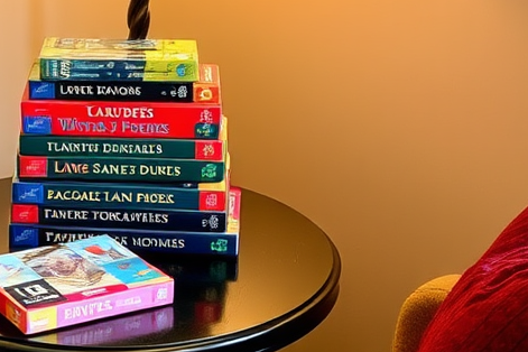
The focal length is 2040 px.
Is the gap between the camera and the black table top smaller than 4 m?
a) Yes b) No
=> a)
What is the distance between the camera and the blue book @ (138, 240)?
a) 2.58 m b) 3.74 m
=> a)
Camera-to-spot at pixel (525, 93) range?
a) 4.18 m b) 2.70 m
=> b)
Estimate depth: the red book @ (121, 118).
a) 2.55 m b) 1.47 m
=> a)
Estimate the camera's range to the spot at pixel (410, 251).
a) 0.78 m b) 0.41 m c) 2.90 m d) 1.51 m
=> c)
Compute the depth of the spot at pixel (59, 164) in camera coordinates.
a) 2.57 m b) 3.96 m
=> a)
